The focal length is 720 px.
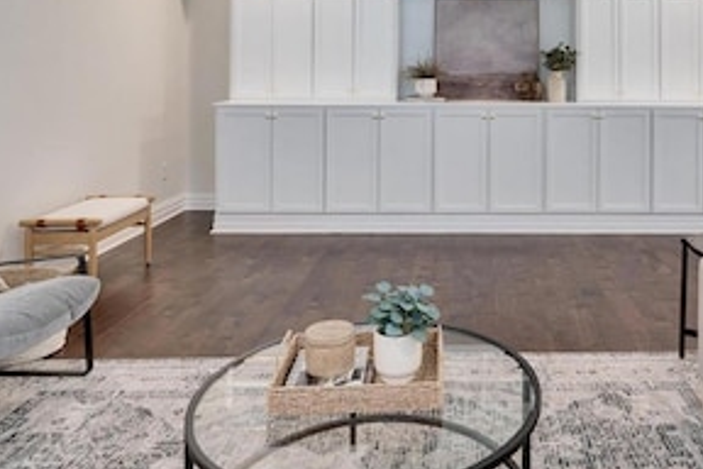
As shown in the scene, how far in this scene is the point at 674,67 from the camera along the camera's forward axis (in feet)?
18.2

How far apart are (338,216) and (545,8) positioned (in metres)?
2.57

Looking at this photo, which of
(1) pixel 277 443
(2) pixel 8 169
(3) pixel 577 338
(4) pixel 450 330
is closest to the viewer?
(1) pixel 277 443

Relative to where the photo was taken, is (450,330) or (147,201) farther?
(147,201)

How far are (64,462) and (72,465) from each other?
35 millimetres

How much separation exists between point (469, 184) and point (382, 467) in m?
4.10

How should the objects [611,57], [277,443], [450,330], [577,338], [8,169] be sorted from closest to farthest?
[277,443]
[450,330]
[577,338]
[8,169]
[611,57]

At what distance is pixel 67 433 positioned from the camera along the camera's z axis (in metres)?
2.88

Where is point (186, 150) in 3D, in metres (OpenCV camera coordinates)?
(-1.40, -0.78, 6.73)

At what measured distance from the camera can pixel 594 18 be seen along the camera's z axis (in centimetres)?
560

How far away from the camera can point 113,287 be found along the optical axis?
4.71 m

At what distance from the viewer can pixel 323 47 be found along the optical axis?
5.98 meters

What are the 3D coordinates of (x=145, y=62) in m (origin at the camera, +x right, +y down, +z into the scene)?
(-1.56, -1.37, 5.92)

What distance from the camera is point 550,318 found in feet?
12.1

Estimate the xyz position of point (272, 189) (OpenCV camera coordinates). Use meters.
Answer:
(-0.59, -0.38, 5.96)

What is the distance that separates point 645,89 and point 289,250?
318cm

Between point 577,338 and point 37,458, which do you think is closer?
point 37,458

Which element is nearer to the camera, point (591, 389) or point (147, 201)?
point (591, 389)

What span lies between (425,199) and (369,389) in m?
3.95

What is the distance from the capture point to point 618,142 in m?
5.48

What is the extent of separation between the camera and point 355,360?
214cm

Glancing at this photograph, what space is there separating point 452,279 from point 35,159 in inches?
101

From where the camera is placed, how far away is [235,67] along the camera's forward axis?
612 cm
